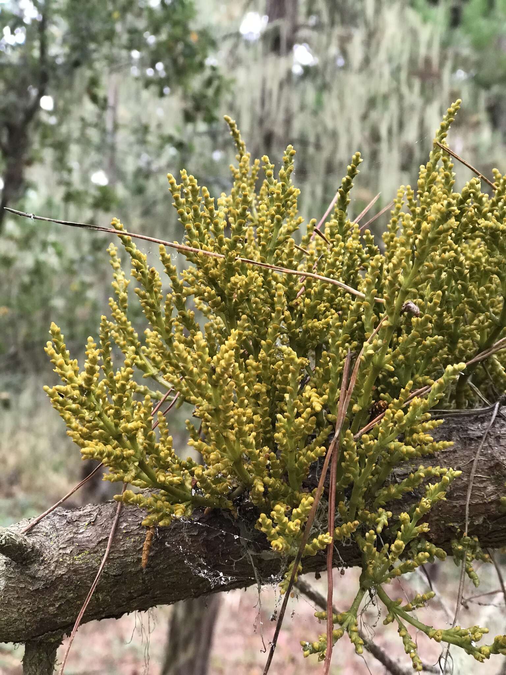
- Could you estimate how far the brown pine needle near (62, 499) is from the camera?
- 236 mm
